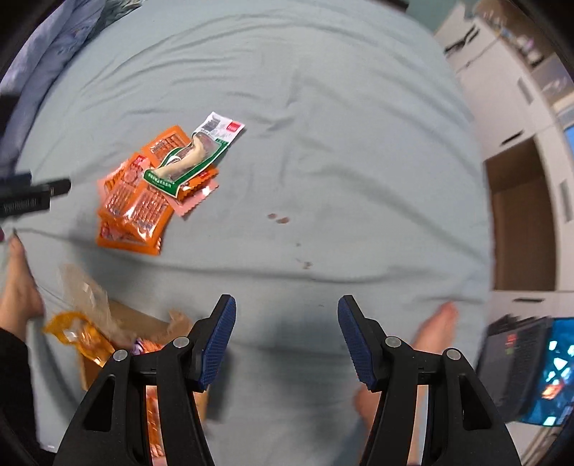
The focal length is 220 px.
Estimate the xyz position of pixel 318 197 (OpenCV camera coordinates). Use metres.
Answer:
(0.027, -0.038, 0.182)

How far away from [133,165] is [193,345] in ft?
0.645

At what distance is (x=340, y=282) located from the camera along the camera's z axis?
0.170 meters

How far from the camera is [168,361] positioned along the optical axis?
61 millimetres

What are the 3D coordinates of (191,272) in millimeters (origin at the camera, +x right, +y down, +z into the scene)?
(-77, 24, 168)

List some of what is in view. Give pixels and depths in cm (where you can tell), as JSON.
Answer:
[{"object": "cardboard box", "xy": [144, 323], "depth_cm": 15.2}, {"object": "yellow packet", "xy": [79, 333]}, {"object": "green packet", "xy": [194, 154], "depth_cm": 18.1}, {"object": "sheet", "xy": [57, 248]}]

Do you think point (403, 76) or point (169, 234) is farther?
point (403, 76)

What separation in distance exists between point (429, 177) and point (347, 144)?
0.096 m

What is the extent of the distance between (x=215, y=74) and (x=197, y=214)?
0.646ft

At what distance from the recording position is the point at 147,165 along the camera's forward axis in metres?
0.176

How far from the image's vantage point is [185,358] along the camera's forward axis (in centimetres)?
6.6

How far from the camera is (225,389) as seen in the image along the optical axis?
149 mm

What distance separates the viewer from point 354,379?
0.505ft

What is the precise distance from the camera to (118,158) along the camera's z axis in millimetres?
187

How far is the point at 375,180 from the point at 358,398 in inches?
7.74

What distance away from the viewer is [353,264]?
0.173 meters
